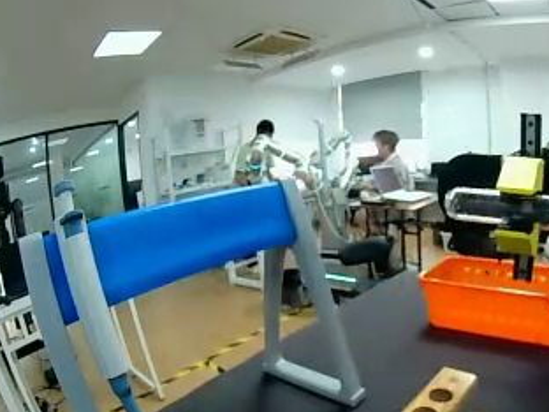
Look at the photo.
**So how far away from us is point (162, 411) in this picture, in metres?**
Approx. 0.4 metres

**For this image, determine the depth of point (407, 194). Report lengths in metres.**
Approx. 2.7 metres

**Checking: how far is point (461, 397) from point (168, 301), in metres?**
Approx. 3.5 metres

**How far back from the lens is point (352, 66), in metres?**
Approx. 5.2 metres

**what depth is point (83, 185) at
Report lengths in metres.**
Approx. 5.4 metres

**What's the range from the camera to point (168, 301), in metres?**
Approx. 3.5 metres

**hey which is further back, point (419, 23) or point (461, 397)**
Point (419, 23)

